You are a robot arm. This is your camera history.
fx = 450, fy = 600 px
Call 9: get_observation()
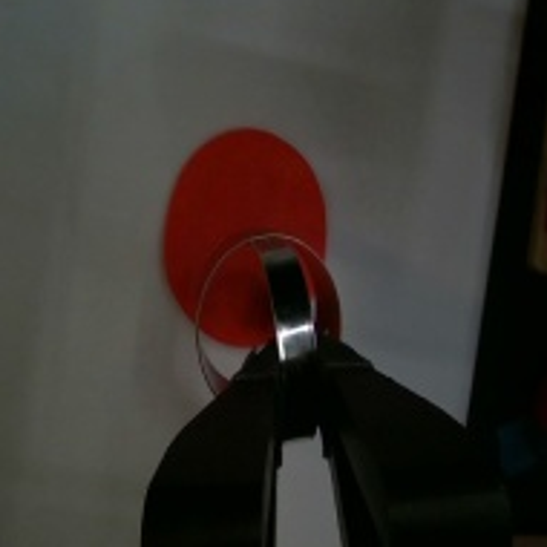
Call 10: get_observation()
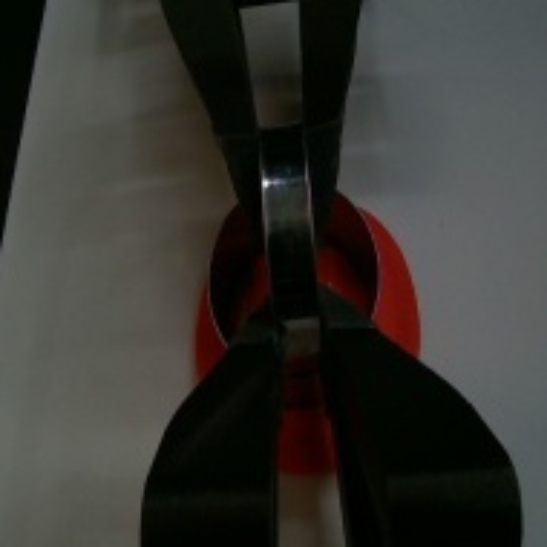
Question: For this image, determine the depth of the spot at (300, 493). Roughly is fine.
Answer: 16 centimetres.

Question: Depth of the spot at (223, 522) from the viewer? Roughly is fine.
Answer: 7 centimetres.

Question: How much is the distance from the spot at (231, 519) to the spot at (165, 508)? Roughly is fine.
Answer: 1 centimetre.

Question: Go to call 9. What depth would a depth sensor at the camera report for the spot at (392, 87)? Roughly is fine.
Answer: 28 centimetres.

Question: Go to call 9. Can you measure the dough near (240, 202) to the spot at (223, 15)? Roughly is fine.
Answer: 8 centimetres.

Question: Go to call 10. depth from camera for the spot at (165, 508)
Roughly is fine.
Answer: 7 centimetres.

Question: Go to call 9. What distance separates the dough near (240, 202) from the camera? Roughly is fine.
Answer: 26 centimetres.

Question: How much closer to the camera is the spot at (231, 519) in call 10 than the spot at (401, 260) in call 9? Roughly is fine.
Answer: 21 centimetres.

